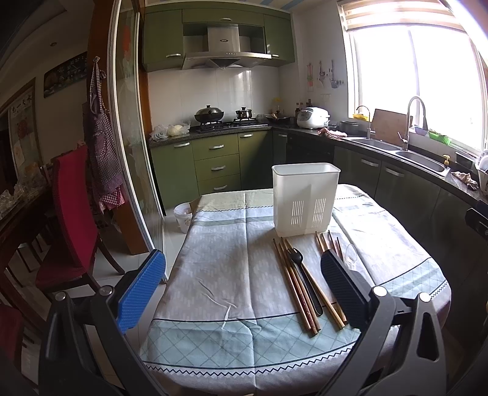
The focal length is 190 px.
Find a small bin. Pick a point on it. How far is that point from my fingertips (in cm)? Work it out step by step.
Where the fingertips would meet: pixel (242, 248), depth ≈ 13.1 cm
Small bin: pixel (304, 189), depth ≈ 36.9 cm
Ahead = object depth − fingertip depth = 36.9 − 13.1 = 23.8 cm
Right of the fingertips ≈ 12.6 cm
Down from the fingertips ≈ -5.6 cm
Straight-line distance = √(ahead² + right² + down²) = √(23.8² + 12.6² + (-5.6)²) = 27.5 cm
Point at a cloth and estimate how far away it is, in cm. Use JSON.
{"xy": [226, 332], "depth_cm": 23.2}
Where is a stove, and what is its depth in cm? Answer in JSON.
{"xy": [249, 122], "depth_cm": 199.3}
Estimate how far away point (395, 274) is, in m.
0.272
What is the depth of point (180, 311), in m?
0.265
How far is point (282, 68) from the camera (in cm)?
206.3
